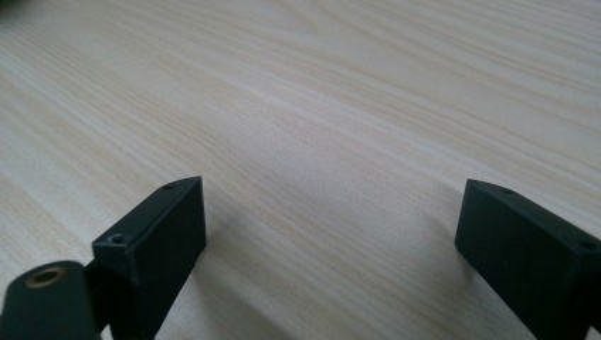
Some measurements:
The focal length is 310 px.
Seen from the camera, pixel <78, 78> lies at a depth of 13.8 cm.
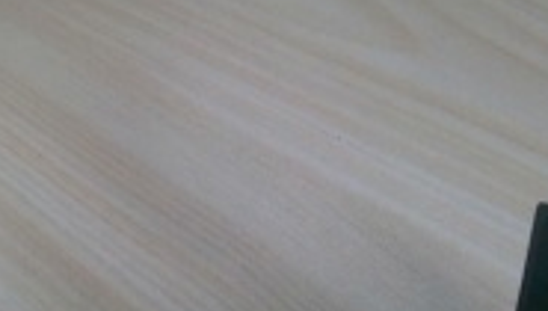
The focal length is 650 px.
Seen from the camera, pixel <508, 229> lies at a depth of 16.4 cm.
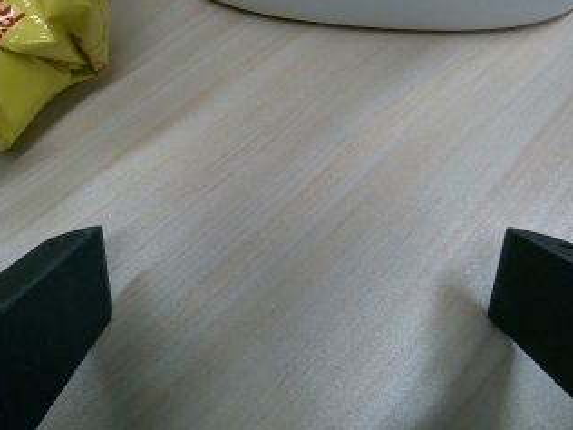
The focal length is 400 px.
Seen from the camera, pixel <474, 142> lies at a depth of 12.5 cm.
